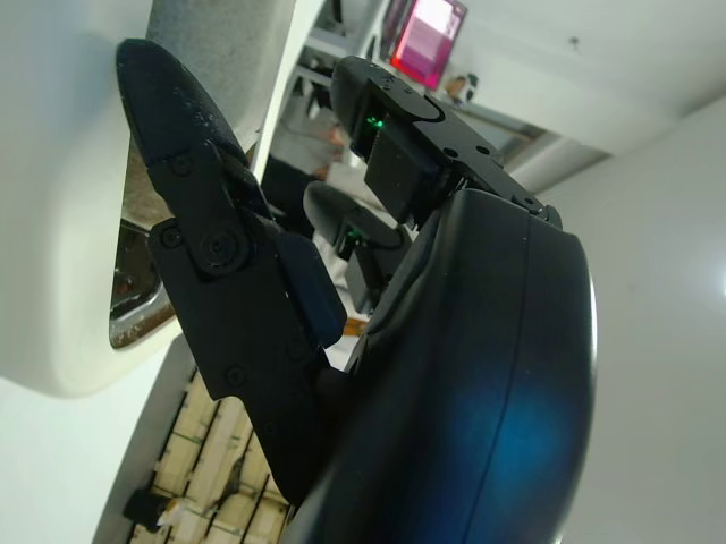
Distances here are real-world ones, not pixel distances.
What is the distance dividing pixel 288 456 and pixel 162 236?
53mm

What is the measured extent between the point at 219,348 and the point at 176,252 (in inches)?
0.88

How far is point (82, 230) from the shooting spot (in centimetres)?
9.4

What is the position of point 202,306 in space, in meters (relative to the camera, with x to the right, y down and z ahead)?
(-0.032, 0.008, 0.072)

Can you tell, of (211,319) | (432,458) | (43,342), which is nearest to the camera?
(432,458)

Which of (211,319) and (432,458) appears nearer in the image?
(432,458)

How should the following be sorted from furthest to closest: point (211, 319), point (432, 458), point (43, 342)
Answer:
1. point (43, 342)
2. point (211, 319)
3. point (432, 458)

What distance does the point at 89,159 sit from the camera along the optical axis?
0.086 meters

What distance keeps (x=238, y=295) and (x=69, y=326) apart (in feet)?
0.232

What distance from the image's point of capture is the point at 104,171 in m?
0.091

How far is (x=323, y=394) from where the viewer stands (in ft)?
0.232

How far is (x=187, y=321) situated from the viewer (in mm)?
72

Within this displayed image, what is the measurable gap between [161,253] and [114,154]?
0.041m

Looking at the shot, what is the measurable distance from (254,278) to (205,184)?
0.075 feet

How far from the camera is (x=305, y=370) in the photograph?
2.79 inches

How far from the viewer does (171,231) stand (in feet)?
0.242

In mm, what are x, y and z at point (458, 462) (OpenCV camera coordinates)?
(16, 29, 50)

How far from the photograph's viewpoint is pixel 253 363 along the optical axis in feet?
0.232

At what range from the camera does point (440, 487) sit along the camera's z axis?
5.0 centimetres

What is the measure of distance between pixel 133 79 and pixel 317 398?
8.1cm

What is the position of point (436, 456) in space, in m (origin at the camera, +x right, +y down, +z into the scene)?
(0.012, 0.028, 0.051)
